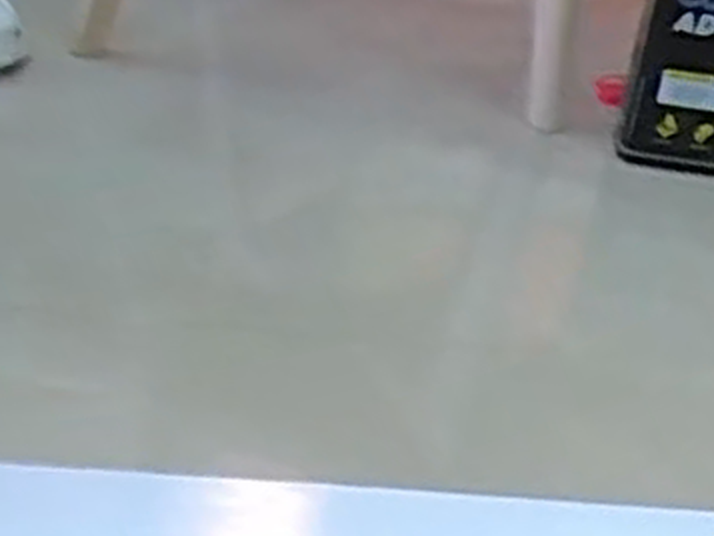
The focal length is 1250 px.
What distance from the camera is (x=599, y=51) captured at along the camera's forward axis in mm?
1585

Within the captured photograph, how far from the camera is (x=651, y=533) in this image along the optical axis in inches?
26.73

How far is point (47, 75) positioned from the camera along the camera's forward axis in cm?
115.9

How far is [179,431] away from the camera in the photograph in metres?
1.416

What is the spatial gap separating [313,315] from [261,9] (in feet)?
1.107

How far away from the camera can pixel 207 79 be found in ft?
3.965

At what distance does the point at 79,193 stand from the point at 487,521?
71.5cm

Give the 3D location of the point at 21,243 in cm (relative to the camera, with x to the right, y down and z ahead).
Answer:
(-35.2, -2.6, 129.8)

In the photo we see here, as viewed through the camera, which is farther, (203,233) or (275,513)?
(203,233)

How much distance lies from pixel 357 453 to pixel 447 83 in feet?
1.415

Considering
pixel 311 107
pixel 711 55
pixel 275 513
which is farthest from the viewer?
pixel 311 107

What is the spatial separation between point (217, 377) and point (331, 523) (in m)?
0.718

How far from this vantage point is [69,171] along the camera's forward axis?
4.060 ft

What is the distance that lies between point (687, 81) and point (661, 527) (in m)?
0.515

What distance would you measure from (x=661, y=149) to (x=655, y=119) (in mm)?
27

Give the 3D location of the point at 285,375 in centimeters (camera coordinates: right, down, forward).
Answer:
(-7.9, 11.8, 137.4)

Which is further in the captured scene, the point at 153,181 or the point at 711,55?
the point at 153,181

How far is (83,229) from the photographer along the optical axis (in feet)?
4.225

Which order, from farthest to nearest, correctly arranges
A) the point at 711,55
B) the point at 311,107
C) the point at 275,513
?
1. the point at 311,107
2. the point at 711,55
3. the point at 275,513

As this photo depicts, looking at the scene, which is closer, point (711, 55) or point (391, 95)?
point (711, 55)

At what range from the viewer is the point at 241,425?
140.6cm

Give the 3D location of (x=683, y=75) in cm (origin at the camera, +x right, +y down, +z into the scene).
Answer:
(27.5, -16.3, 108.2)

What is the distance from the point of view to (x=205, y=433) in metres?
1.397
